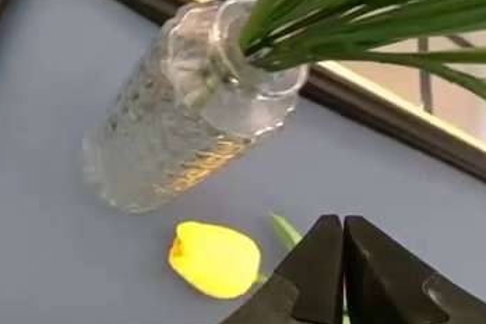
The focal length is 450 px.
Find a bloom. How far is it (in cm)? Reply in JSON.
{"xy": [214, 253], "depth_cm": 23.4}
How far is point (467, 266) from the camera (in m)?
0.391
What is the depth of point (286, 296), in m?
0.067
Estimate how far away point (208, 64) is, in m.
0.139
